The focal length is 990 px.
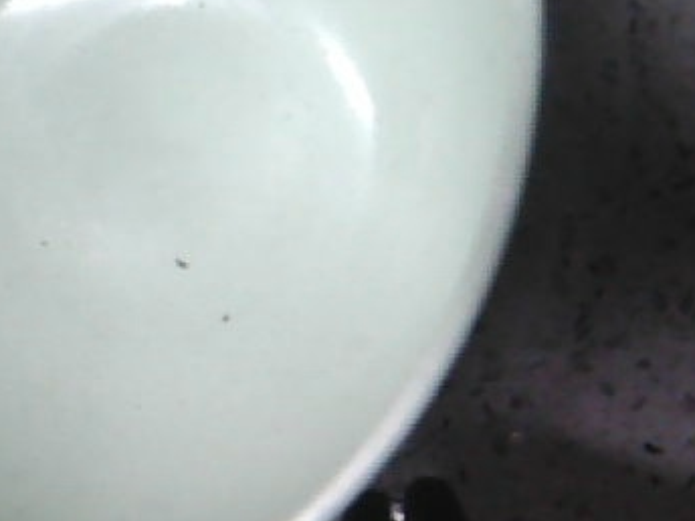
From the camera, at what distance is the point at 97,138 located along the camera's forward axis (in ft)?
0.56

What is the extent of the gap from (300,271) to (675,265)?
57mm

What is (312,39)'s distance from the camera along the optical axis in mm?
161

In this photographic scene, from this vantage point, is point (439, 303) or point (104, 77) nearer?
point (439, 303)

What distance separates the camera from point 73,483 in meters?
0.14

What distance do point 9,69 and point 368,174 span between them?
0.212 ft

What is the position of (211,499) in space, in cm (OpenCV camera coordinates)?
(-1.8, 3.2, 13.2)

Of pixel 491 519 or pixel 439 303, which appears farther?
pixel 491 519

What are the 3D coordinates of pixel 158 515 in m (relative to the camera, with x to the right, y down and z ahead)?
(-0.025, 0.034, 0.134)

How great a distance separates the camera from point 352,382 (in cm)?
13.3

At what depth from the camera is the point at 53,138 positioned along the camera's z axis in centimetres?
17.0

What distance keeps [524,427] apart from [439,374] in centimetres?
6.1

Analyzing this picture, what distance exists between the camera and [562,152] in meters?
0.15

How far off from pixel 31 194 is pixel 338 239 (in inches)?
2.11

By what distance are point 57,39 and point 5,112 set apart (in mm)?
15

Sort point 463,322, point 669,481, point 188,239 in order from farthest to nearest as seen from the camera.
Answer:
point 188,239, point 669,481, point 463,322

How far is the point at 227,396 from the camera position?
0.498ft

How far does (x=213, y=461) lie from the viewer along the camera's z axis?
0.14 meters

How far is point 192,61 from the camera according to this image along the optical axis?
16.7 cm

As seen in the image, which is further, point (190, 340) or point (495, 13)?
point (190, 340)

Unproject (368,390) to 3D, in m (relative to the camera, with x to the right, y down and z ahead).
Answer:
(0.003, 0.016, 0.118)

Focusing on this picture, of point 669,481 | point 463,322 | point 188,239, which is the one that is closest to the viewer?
point 463,322
